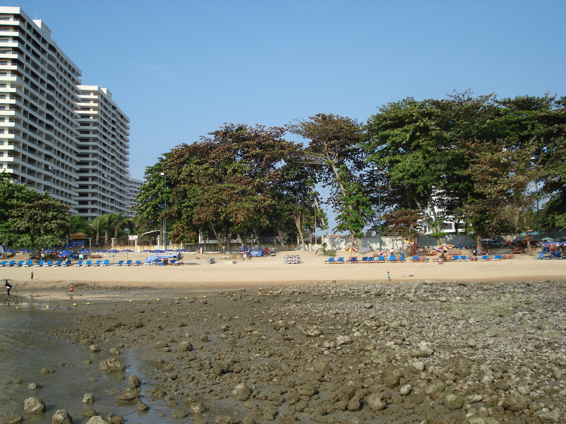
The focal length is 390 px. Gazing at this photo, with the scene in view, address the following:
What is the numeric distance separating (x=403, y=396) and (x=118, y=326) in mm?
9897

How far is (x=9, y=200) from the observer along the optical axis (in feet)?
139

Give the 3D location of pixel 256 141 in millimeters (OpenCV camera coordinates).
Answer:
(-3222, -8513, 46531)

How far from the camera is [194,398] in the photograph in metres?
7.37

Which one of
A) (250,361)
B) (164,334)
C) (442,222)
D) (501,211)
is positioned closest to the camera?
(250,361)

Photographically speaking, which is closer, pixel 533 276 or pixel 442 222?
pixel 533 276

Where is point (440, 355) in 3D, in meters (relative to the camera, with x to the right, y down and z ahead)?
(3.62, 3.30, 8.84)

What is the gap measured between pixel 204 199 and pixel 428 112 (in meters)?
25.0

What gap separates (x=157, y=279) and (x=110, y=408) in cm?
2098

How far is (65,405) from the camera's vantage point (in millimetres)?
7297

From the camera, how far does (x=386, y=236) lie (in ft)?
147

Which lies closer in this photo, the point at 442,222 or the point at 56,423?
the point at 56,423

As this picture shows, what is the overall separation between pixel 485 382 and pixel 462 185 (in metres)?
34.9

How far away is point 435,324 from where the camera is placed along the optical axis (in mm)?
11609

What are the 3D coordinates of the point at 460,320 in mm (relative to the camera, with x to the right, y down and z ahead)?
(5569, 3410, 12133)

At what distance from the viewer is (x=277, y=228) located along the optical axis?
51.6m

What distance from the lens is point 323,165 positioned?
152ft

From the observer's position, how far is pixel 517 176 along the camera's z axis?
3238cm

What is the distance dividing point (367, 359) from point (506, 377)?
274 cm

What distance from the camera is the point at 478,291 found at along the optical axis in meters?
18.1

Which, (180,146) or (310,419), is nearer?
(310,419)

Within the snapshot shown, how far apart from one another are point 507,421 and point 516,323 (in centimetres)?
639

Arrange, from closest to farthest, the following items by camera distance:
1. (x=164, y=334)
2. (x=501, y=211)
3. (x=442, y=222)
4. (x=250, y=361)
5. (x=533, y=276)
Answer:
(x=250, y=361) < (x=164, y=334) < (x=533, y=276) < (x=501, y=211) < (x=442, y=222)
